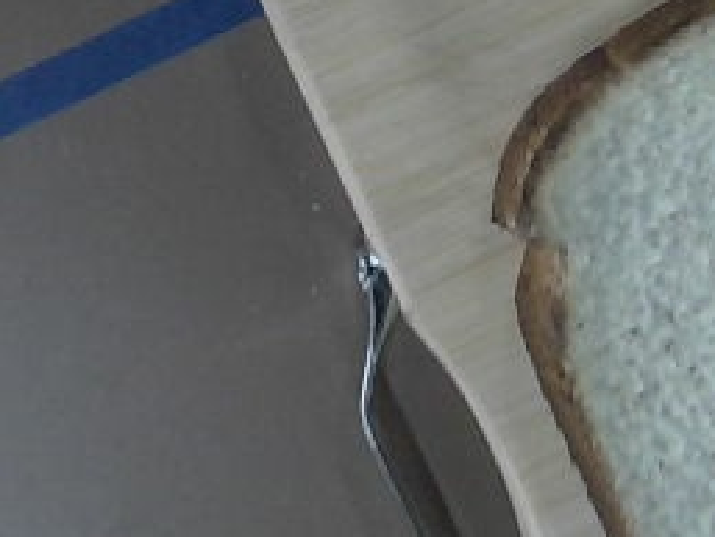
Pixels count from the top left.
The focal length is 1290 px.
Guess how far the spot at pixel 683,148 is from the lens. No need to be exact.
25 centimeters
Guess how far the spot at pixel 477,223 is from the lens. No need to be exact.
25 centimeters
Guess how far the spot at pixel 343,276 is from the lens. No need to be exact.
27 centimeters
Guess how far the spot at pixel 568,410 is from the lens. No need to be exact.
26 centimeters
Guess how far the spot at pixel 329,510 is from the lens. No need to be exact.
28 centimeters
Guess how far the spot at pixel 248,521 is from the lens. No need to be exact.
28 centimeters
